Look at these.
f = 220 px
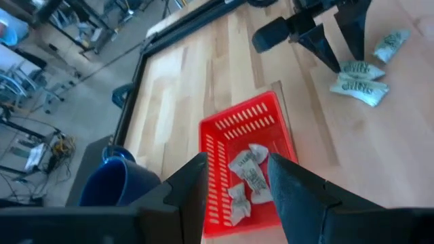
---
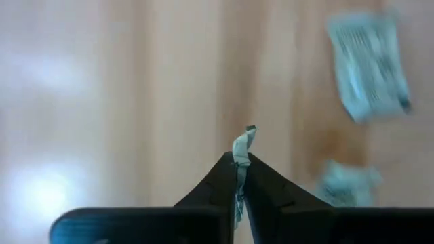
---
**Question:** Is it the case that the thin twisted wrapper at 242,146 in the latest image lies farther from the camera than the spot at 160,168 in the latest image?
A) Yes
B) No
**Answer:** B

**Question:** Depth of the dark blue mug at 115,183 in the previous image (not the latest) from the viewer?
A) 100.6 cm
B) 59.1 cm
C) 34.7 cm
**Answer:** C

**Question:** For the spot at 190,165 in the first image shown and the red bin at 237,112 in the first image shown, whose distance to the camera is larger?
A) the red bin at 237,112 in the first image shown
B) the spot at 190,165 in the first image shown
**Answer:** A

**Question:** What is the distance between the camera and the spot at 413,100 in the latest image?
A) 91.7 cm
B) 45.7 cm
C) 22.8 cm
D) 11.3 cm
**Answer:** D

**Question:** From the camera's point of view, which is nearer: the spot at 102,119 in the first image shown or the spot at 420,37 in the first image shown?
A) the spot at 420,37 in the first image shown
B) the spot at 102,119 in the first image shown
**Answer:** A

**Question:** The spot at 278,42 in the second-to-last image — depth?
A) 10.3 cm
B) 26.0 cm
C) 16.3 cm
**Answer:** B

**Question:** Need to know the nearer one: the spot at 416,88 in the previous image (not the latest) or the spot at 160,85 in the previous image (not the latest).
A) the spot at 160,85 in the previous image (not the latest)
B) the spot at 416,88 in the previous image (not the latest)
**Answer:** B

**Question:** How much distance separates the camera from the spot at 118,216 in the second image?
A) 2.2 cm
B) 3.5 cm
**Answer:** B

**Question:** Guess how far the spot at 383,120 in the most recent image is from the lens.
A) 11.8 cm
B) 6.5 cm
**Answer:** A

